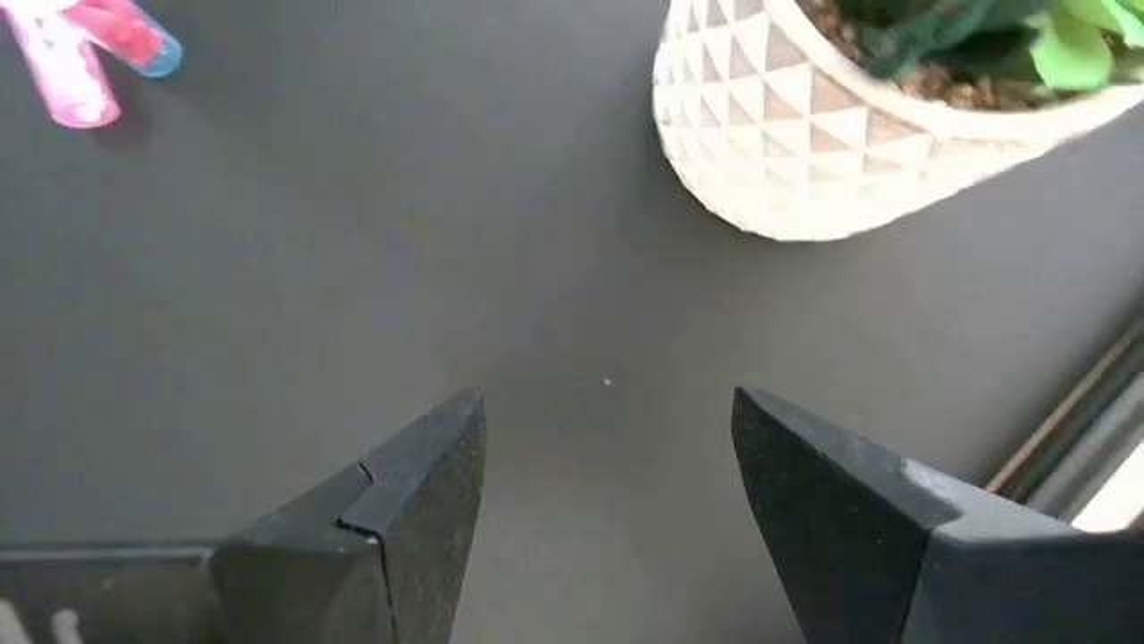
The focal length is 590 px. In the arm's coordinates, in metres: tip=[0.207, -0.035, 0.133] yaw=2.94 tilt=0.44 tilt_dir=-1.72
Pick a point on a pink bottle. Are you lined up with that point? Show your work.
Pink bottle: at (65, 65)
Spot straight below the gripper: (600, 389)
Offset right in the image ~ -0.226 m
Offset up in the image ~ 0.136 m
Image right, in the arm's axes = (cos(yaw), sin(yaw)) = (cos(2.94), sin(2.94)) = (-0.980, 0.200)
Image up, in the arm's axes = (-sin(yaw), cos(yaw)) = (-0.200, -0.980)
Move = offset right * image right + offset up * image up = -0.226 * (-0.980, 0.200) + 0.136 * (-0.200, -0.980) = (0.194, -0.178) m
Target = tip + move = (0.207, -0.035) + (0.194, -0.178) = (0.401, -0.213) m
Distance to move = sqrt(0.194**2 + (-0.178)**2) = 0.263 m
Lined up (within 0.02 m)? 0.263 >= 0.02, so no
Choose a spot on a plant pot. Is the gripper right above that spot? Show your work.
Plant pot: at (812, 154)
Spot straight below the gripper: (600, 389)
Offset right in the image ~ 0.059 m
Offset up in the image ~ 0.071 m
Image right, in the arm's axes = (cos(yaw), sin(yaw)) = (cos(2.94), sin(2.94)) = (-0.980, 0.200)
Image up, in the arm's axes = (-sin(yaw), cos(yaw)) = (-0.200, -0.980)
Move = offset right * image right + offset up * image up = 0.059 * (-0.980, 0.200) + 0.071 * (-0.200, -0.980) = (-0.072, -0.058) m
Target = tip + move = (0.207, -0.035) + (-0.072, -0.058) = (0.135, -0.093) m
Distance to move = sqrt((-0.072)**2 + (-0.058)**2) = 0.092 m
Lined up (within 0.02 m)? 0.092 >= 0.02, so no
